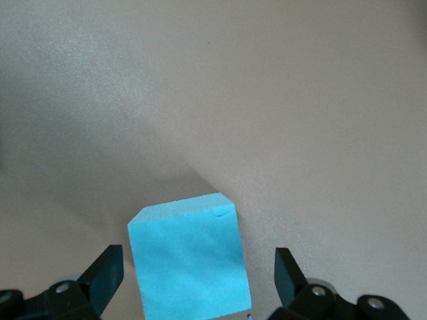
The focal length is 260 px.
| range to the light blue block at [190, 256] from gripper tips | 0.029 meters |
